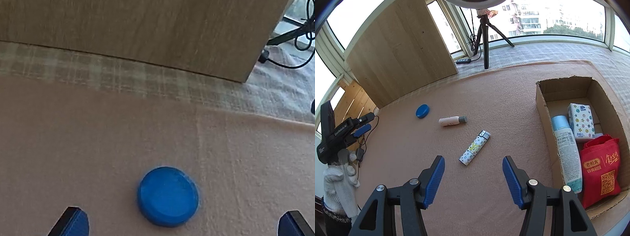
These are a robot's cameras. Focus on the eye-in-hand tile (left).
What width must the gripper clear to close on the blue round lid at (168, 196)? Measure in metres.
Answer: 0.050
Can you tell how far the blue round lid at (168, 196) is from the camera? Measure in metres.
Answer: 0.235
